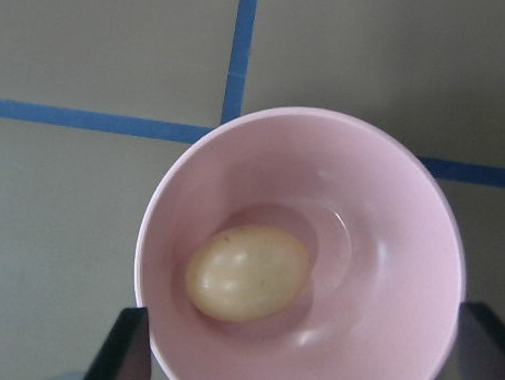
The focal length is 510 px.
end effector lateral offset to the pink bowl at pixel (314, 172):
15 mm right
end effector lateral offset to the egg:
18 mm left
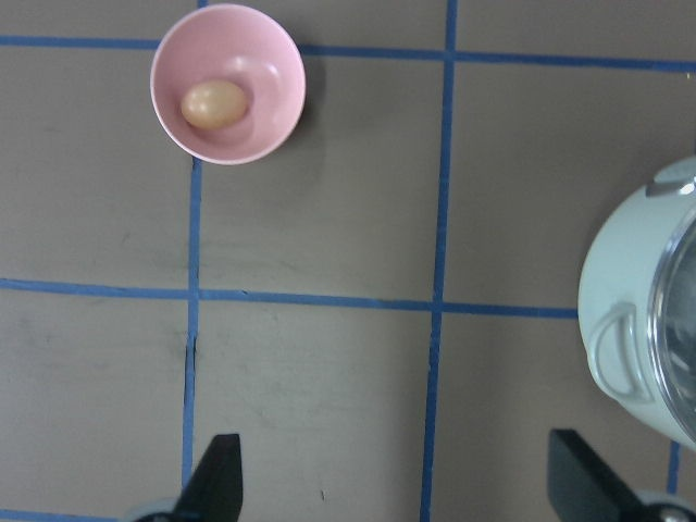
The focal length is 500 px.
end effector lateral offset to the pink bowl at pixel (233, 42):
121 mm left
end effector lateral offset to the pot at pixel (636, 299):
196 mm right
